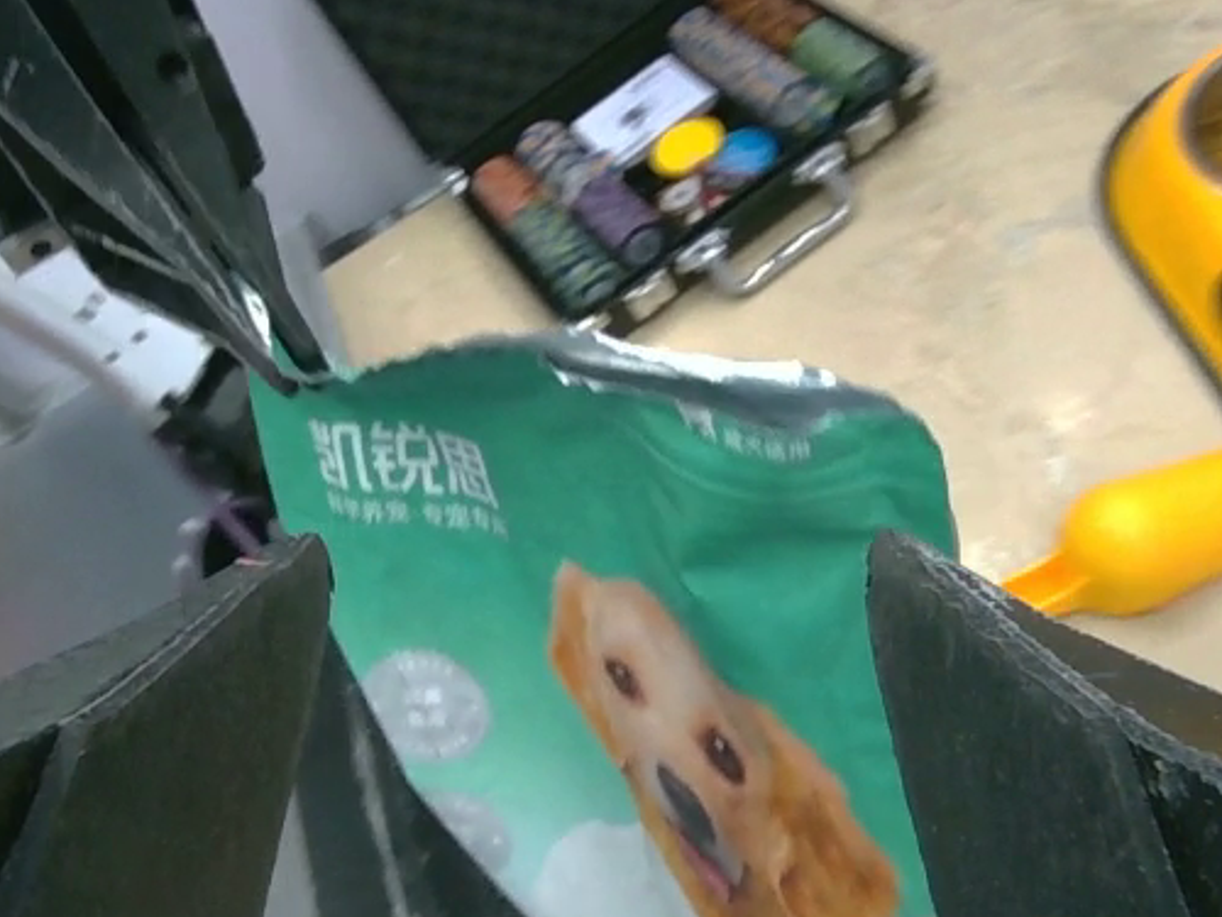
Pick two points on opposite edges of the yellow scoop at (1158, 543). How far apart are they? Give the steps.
Actual size ≈ 5.7 cm
Edge pixels: (1136, 474), (1176, 595)
Size in pixels = sqrt((1176 - 1136)^2 + (595 - 474)^2) = 127 px
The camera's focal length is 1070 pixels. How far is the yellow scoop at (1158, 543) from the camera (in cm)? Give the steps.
Depth = focal length * actual size / size in pixels = 1070 * 5.7 / 127 = 48.0 cm
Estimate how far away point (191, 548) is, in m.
0.749
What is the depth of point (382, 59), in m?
0.772
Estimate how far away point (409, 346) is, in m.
0.794
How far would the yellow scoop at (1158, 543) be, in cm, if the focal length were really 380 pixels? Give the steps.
Depth = focal length * actual size / size in pixels = 380 * 5.7 / 127 = 17.1 cm
